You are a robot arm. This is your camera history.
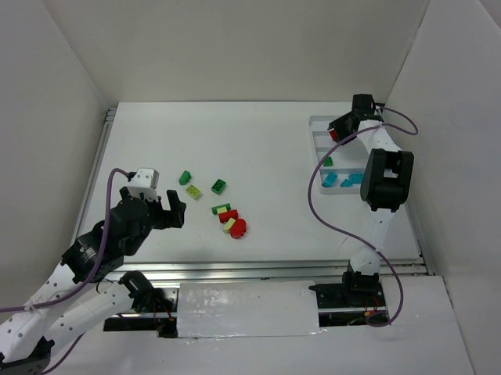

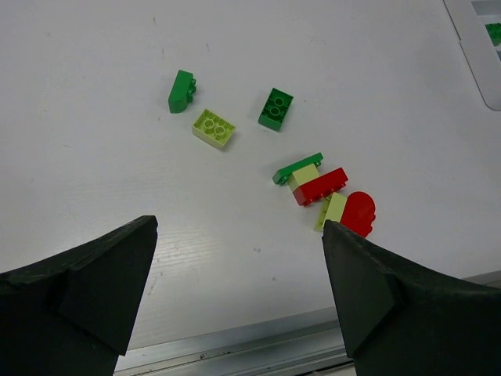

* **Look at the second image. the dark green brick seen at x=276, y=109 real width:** 32 mm.
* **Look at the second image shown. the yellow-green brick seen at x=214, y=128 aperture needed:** 48 mm.
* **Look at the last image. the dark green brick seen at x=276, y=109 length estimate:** 54 mm.
